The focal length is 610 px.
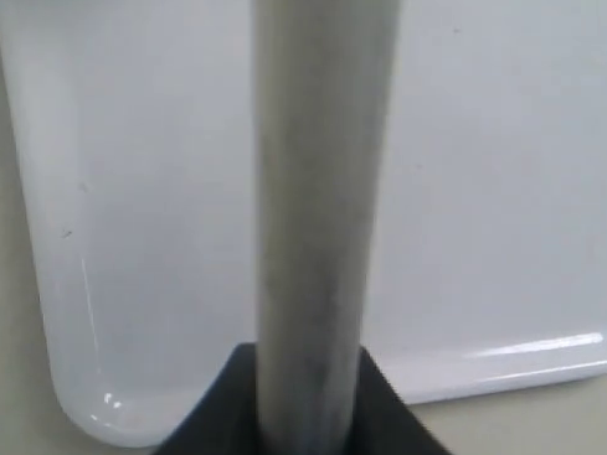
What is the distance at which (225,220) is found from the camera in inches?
9.28

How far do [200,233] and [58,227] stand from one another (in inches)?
1.99

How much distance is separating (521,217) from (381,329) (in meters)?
0.08

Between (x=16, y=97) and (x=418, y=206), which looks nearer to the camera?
(x=16, y=97)

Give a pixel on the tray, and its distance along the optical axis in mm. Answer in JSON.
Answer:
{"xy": [500, 180], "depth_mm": 255}

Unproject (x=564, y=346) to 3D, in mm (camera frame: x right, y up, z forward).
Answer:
(115, -52, 271)

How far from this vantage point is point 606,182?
264 millimetres

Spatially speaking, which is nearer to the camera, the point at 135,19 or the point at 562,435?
the point at 135,19

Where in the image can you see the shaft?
[323, 205]

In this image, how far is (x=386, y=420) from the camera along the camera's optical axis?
8.7 cm

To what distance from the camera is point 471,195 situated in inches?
9.98

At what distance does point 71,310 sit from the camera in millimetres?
228

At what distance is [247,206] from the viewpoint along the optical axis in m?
0.24

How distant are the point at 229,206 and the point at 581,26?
159 millimetres

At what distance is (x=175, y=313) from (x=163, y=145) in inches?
2.55

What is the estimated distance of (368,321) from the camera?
0.25 m

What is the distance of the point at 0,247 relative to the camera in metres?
0.22

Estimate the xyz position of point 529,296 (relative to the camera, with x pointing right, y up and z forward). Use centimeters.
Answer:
(9.8, -3.0, 26.6)

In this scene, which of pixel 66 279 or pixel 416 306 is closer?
pixel 66 279
